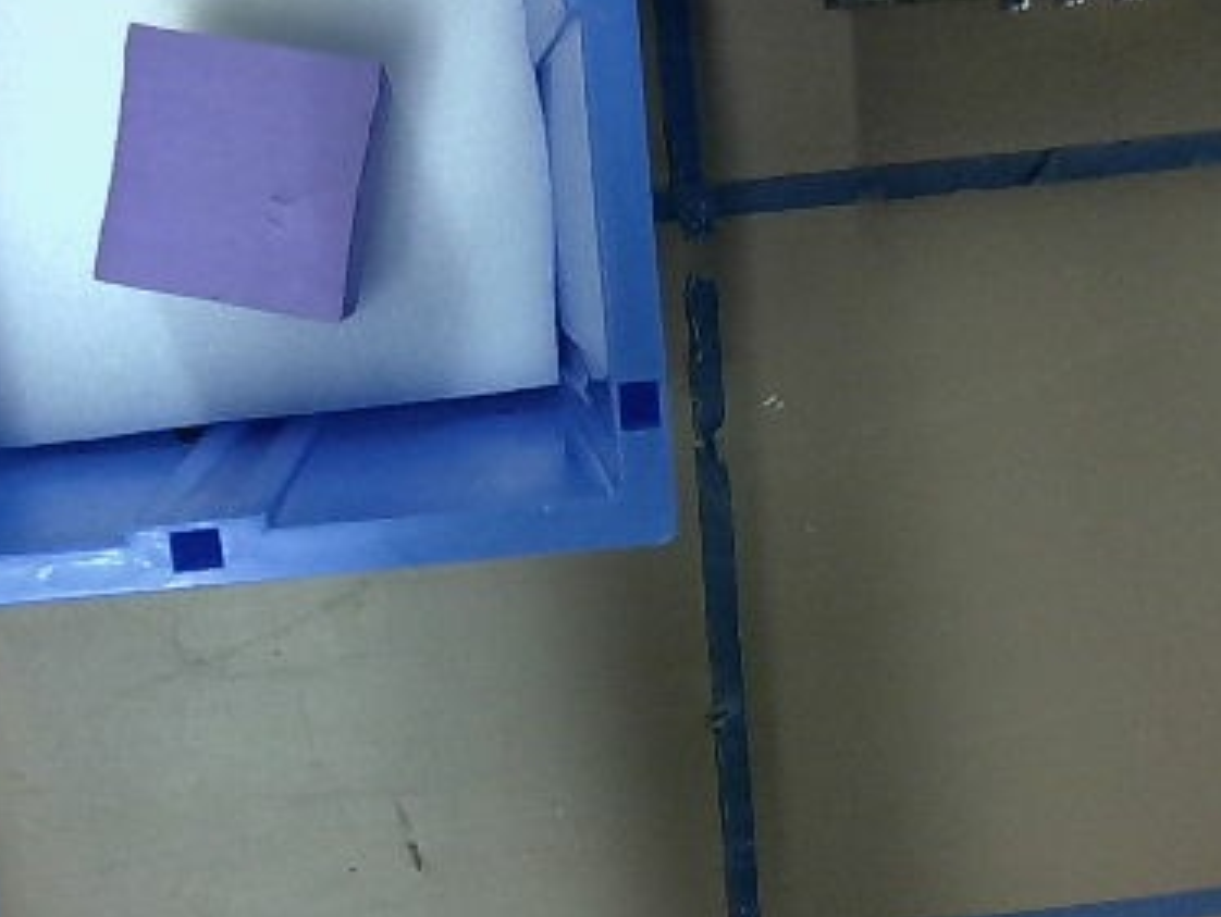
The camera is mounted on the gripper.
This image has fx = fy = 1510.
- camera-to-purple block near (243, 174) distance: 0.345 m
- the purple block near (243, 174) measured width: 0.057 m
